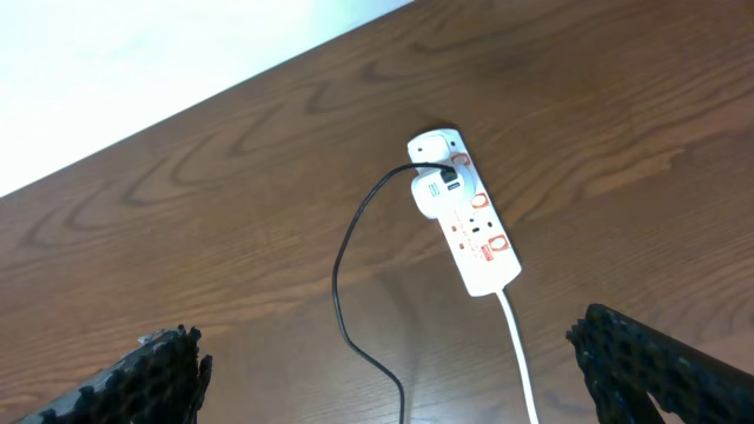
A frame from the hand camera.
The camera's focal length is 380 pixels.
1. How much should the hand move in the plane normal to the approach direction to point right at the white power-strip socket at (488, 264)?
Right 12.9 centimetres, down 16.7 centimetres.
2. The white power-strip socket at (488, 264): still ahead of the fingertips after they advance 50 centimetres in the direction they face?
No.
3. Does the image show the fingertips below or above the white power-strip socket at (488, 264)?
Below.
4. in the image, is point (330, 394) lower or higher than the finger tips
Lower.
